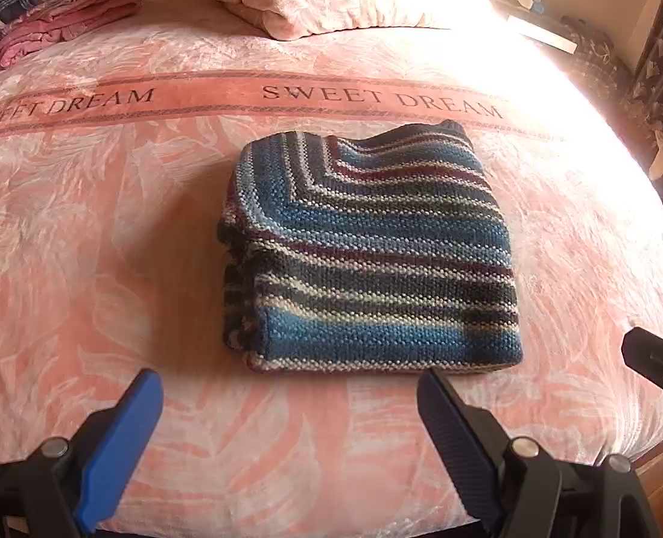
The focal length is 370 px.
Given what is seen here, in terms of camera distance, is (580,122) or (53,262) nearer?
(53,262)

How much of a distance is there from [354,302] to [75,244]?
301mm

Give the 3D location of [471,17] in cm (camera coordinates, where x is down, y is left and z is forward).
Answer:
(-71.4, -42.1, 82.7)

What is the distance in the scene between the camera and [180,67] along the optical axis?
1.790ft

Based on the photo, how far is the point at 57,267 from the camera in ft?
1.029

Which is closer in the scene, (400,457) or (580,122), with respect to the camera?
(400,457)

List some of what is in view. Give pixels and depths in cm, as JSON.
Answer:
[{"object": "pink bed", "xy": [47, 256], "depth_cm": 31.8}]

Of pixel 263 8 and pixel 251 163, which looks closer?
pixel 251 163

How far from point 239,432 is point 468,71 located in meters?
0.785

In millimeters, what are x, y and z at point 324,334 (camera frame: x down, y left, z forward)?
(49, 5, 274)

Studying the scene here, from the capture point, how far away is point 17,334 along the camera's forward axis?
267 mm

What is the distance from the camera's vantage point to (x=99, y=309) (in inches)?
11.73

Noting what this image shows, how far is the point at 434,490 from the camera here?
25.7 centimetres

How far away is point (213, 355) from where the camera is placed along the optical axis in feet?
0.967

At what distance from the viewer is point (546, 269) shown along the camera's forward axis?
1.291ft

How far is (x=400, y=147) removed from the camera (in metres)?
0.394

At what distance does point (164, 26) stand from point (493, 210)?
808mm

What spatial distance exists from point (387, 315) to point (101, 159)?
0.407 meters
